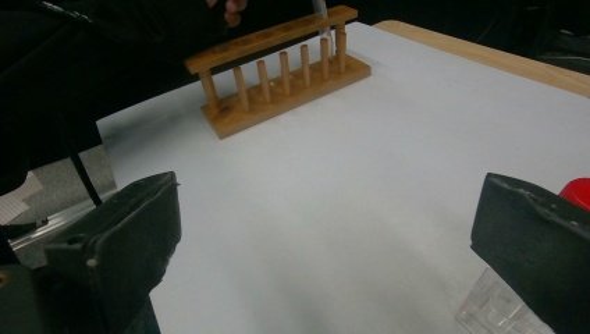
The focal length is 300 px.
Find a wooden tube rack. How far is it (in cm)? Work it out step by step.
Location: (237, 112)
Opposite edges: (207, 96), (345, 44)
Apparent size = √((345 − 207)² + (96 − 44)²) = 147 px
True size ≈ 20.2 cm
Distance = focal length × true size / apparent size = 300 × 20.2 / 147 = 41.2 cm
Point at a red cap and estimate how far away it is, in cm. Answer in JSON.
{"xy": [573, 192], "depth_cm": 11.4}
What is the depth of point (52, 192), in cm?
134.3
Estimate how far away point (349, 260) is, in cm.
23.9
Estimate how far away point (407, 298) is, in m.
0.214
